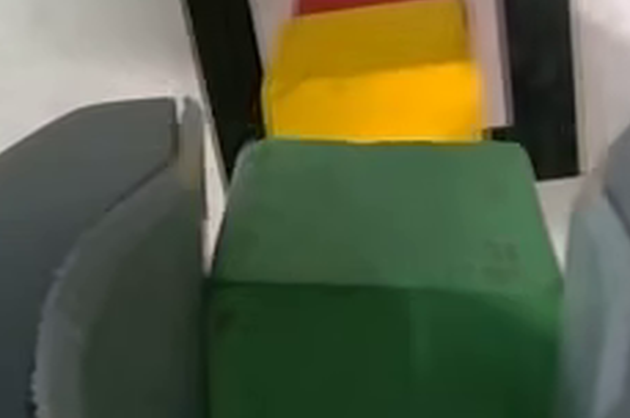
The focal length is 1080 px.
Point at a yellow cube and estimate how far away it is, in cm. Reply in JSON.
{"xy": [372, 72], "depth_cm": 21.5}
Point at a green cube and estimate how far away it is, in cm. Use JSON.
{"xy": [386, 402], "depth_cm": 11.3}
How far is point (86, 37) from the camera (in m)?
0.291
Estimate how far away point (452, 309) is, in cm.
10.9
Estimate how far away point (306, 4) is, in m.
0.267
